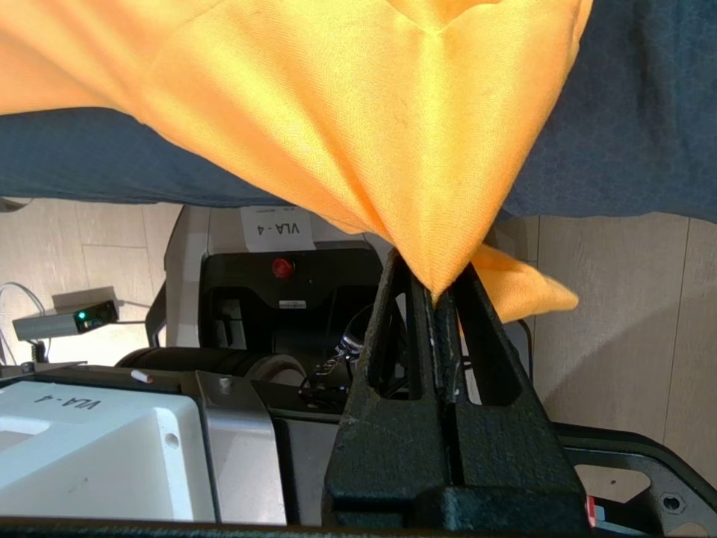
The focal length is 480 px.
Distance of the spot at (x=621, y=69) from the lens?
0.173 m

Please tell me the depth of the spot at (x=16, y=424) as seen from the camera.
0.348 m

What's farther from the viewpoint: the spot at (x=136, y=468) or the spot at (x=704, y=456)?
the spot at (x=704, y=456)

Can you estimate how far the spot at (x=704, y=456) is from the spot at (x=13, y=424)?
0.900 m

closer to camera: the spot at (x=208, y=335) or the spot at (x=13, y=424)?
the spot at (x=13, y=424)

The spot at (x=175, y=329) is less than 0.3 m from camera, true? Return a boolean.
false

